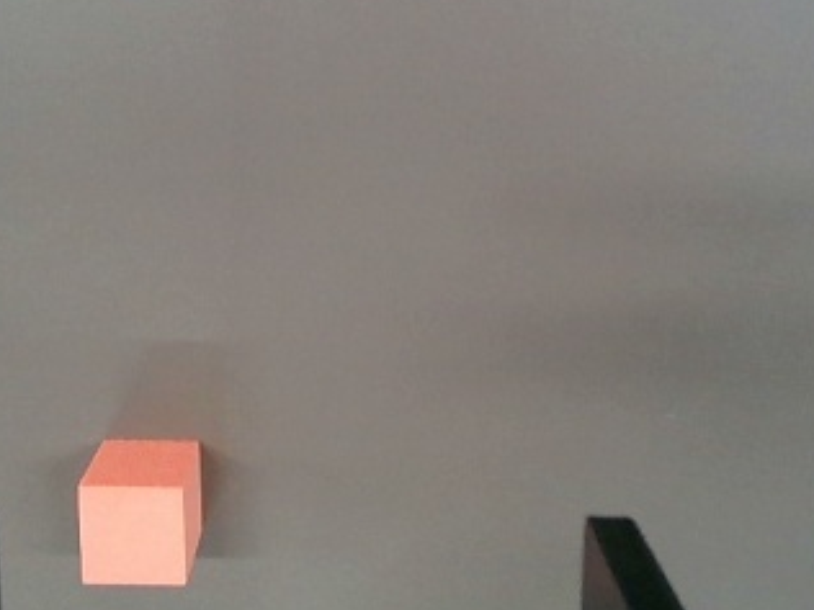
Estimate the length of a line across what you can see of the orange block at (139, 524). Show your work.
True size ≈ 8.1 cm
Edge pixels: (139, 441), (139, 582)
Apparent size = 582 − 441 = 141 px
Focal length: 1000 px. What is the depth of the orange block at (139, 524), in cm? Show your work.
Distance = focal length × true size / apparent size = 1000 × 8.1 / 141 = 57.4 cm
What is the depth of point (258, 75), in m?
0.570
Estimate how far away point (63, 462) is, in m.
0.618
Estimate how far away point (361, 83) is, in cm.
57.1
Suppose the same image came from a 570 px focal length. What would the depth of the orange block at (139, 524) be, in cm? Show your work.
Distance = focal length × true size / apparent size = 570 × 8.1 / 141 = 32.7 cm
